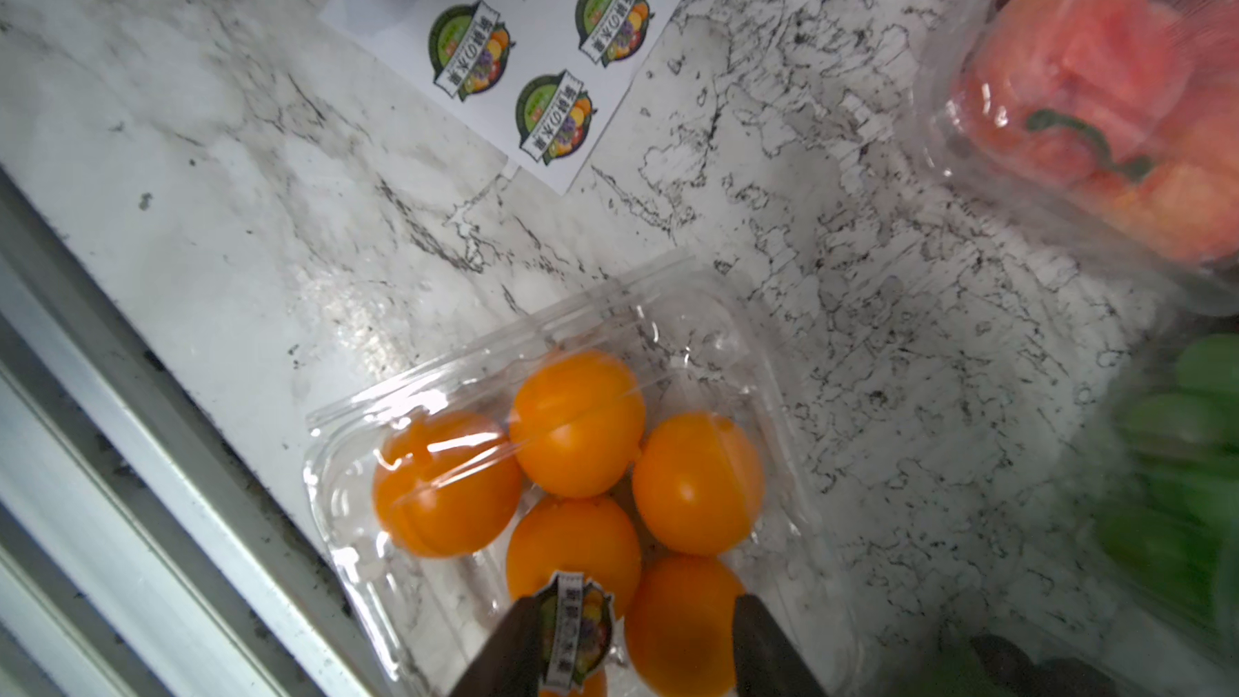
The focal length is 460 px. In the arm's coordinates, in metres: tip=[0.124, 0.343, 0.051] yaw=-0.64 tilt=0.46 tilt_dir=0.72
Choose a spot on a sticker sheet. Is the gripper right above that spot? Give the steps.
Sticker sheet: at (520, 43)
Where the gripper would land: (637, 596)
Offset right in the picture: about -0.030 m
Offset up in the picture: about 0.132 m
Picture right, in the arm's axes = (cos(yaw), sin(yaw)) = (cos(-0.64), sin(-0.64)) = (0.802, -0.597)
Picture up, in the arm's axes = (-sin(yaw), cos(yaw)) = (0.597, 0.802)
Move = offset right * picture right + offset up * picture up = -0.030 * (0.802, -0.597) + 0.132 * (0.597, 0.802) = (0.055, 0.124) m
Target = tip + move = (0.124, 0.343) + (0.055, 0.124) = (0.179, 0.467) m
Distance to move = sqrt(0.055^2 + 0.124^2) = 0.136 m
Lined up (within 0.02 m)? 0.136 >= 0.02, so no
